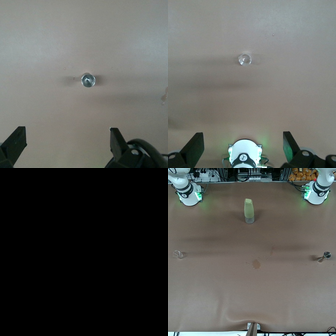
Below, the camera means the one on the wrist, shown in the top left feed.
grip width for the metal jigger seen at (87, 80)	51mm.
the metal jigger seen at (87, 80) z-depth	510mm.
